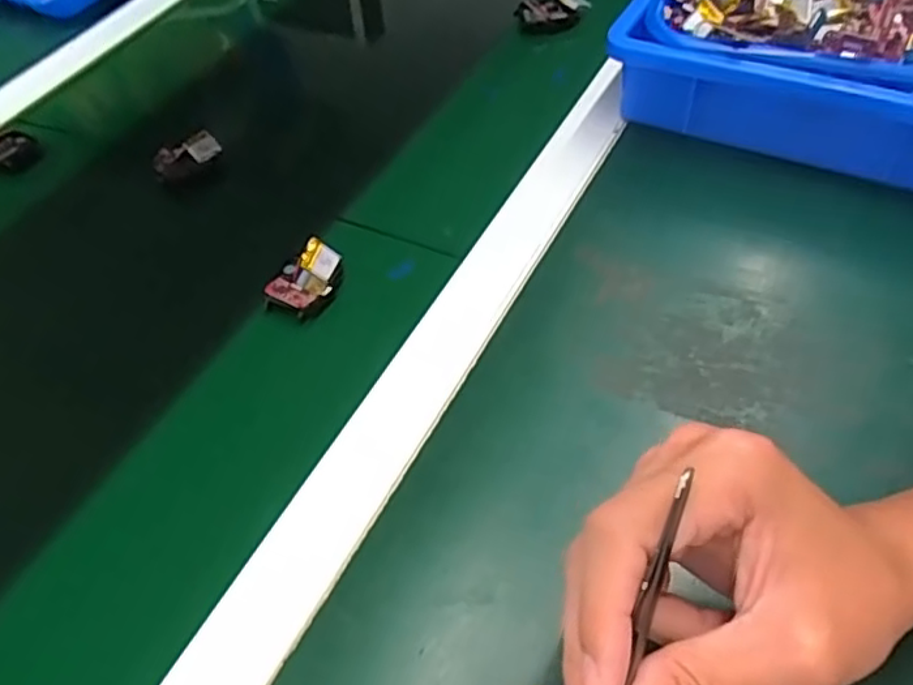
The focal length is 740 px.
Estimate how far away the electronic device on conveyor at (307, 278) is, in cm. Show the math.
Edges: (327, 244), (269, 306)
Physical size ≈ 5.0 cm
Size in pixels = √((327 - 269)² + (306 - 244)²) = 85 px
Distance = focal length × physical size / size in pixels = 740 × 5.0 / 85 = 43.5 cm
